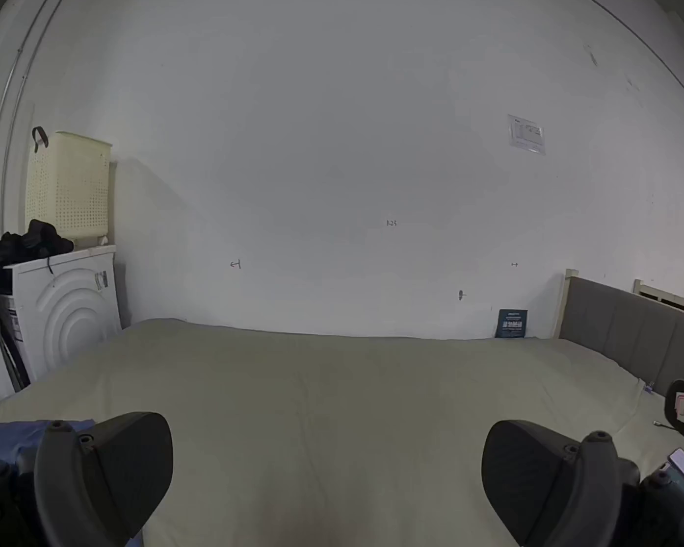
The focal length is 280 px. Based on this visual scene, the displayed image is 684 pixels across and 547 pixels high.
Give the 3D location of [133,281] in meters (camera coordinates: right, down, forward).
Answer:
(-1.031, 0.026, 1.128)

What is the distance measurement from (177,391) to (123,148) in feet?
4.077

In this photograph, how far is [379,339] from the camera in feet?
3.558

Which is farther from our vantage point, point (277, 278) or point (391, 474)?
point (277, 278)

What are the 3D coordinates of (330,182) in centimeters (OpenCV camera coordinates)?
(-4.4, -36.7, 107.6)

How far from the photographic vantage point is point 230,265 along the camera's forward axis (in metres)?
1.123

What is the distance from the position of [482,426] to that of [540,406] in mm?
223

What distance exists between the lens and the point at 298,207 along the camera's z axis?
109.0 cm

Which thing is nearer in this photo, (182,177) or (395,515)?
(395,515)

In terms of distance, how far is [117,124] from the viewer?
1002mm

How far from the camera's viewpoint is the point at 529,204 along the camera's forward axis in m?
1.088

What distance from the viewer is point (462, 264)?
3.708 ft

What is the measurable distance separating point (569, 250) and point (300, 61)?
1560mm

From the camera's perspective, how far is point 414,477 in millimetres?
394

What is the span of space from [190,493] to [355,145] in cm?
118.8

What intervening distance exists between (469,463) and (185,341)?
0.960m

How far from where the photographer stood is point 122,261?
111.2cm

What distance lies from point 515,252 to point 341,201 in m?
0.821

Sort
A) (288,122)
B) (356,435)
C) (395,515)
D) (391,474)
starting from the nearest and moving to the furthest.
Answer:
(395,515) < (391,474) < (356,435) < (288,122)

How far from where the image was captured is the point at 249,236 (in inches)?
43.51

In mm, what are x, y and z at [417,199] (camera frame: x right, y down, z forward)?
(309, -303, 1089)

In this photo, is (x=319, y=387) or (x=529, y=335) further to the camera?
(x=529, y=335)

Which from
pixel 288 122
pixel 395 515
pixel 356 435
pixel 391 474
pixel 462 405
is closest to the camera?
pixel 395 515
